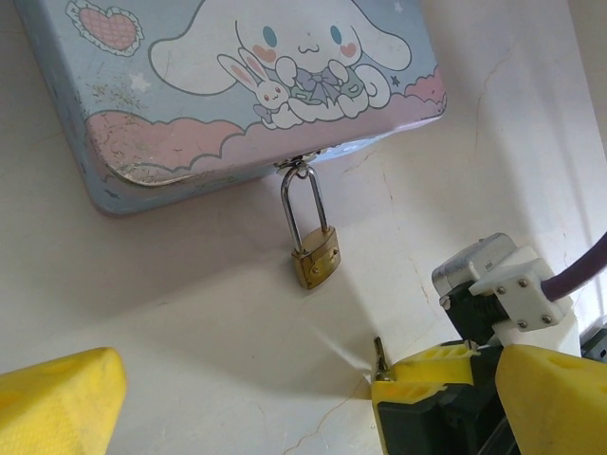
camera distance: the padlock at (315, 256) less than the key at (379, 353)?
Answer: yes
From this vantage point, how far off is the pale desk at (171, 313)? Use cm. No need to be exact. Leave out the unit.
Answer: 18
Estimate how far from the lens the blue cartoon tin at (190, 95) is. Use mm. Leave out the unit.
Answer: 121
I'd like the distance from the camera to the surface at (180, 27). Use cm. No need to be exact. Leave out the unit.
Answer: 12
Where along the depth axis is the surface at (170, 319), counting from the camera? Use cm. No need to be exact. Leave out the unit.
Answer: 18
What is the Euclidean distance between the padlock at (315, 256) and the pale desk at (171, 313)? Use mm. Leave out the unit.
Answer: 79
